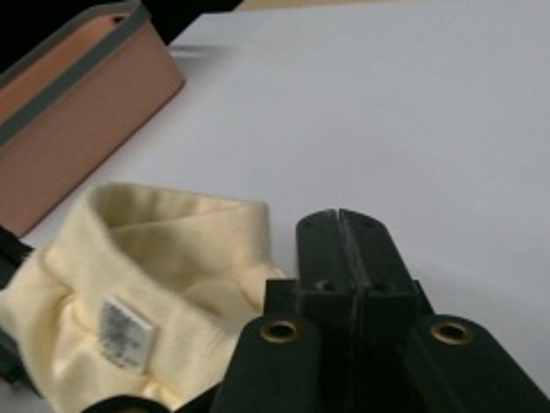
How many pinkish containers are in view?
There is one pinkish container in view.
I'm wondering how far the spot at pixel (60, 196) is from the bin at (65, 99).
About 91 millimeters apart.
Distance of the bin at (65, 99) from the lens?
454 millimeters from the camera.
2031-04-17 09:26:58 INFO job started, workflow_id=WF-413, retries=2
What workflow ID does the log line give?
WF-413
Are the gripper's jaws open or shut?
The gripper's jaws are shut, with their tips together.
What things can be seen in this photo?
A black gripper, a cream cloth item with a small printed label, and a pinkish container with a grey rim are on or above a pale surface.
